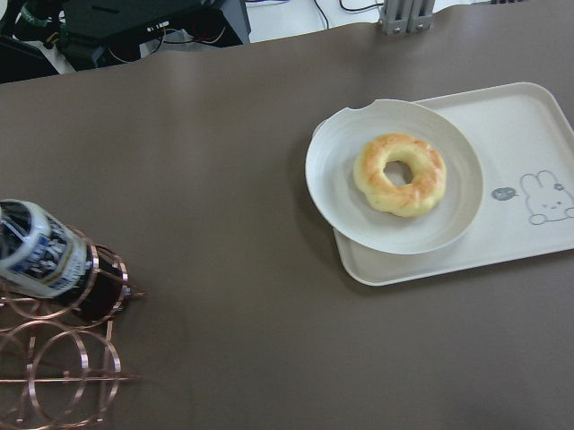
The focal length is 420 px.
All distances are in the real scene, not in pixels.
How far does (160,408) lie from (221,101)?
0.380 meters

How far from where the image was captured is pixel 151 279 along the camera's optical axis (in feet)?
1.561

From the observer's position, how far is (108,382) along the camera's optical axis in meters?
0.436

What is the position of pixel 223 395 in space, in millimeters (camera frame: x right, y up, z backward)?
(-64, -180, -422)

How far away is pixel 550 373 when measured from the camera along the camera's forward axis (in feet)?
1.330

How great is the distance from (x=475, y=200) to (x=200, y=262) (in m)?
0.316

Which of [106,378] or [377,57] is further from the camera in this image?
[377,57]

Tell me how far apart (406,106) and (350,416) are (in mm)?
353

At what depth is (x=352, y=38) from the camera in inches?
23.22

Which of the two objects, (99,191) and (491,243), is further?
(99,191)

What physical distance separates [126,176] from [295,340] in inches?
11.64

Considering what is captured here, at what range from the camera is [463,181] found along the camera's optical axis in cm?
48.3

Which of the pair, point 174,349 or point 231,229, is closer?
point 174,349

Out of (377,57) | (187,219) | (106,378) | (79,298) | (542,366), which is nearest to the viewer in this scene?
(79,298)

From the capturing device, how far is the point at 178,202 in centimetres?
51.1

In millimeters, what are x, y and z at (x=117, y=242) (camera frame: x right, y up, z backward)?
(-203, -30, -497)

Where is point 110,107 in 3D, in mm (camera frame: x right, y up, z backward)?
(-244, 151, -576)

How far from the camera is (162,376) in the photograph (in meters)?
0.433

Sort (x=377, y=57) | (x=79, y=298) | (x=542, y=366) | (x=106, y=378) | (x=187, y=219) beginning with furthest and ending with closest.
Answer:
(x=377, y=57)
(x=187, y=219)
(x=106, y=378)
(x=542, y=366)
(x=79, y=298)

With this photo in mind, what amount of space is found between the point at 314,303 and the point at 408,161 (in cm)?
19.3

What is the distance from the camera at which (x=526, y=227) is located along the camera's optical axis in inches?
18.20

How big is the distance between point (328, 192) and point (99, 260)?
25.1 cm

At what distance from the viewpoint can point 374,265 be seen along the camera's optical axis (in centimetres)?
45.8
